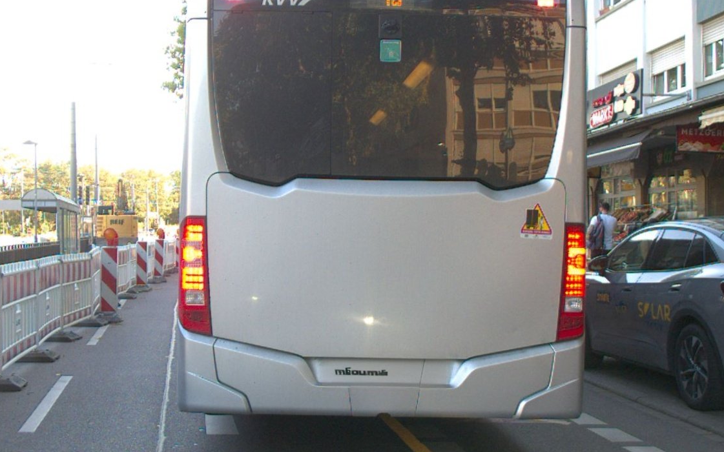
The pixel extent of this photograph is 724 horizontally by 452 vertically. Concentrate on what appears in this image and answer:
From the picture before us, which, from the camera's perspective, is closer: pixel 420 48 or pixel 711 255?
pixel 420 48

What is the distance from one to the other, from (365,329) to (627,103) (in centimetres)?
1803

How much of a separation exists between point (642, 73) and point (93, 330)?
16951mm

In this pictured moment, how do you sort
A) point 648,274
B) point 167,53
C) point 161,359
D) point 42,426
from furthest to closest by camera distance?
point 167,53 > point 161,359 > point 648,274 > point 42,426

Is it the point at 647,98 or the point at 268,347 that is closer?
the point at 268,347

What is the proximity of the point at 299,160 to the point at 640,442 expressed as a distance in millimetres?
3473

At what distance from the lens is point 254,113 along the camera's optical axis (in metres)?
6.19

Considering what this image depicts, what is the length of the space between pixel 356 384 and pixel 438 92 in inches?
68.0

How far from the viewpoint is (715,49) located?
22.9m

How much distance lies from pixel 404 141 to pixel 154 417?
3405mm

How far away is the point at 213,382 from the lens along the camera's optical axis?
241 inches

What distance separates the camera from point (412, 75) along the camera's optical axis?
627cm

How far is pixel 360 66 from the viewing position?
20.3 feet

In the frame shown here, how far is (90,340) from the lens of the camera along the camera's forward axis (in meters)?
14.0

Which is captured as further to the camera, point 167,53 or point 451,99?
point 167,53

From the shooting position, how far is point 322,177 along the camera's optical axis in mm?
6386

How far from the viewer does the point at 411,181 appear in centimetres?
624

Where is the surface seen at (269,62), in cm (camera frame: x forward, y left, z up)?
(616, 55, 92)

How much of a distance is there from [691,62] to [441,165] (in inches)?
741

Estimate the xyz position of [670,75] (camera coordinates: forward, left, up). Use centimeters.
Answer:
(2693, -777, 363)

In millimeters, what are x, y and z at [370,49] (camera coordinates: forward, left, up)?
(6237, -47, 1005)

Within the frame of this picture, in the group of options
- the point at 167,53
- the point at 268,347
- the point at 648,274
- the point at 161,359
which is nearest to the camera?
the point at 268,347

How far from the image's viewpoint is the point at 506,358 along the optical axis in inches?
248
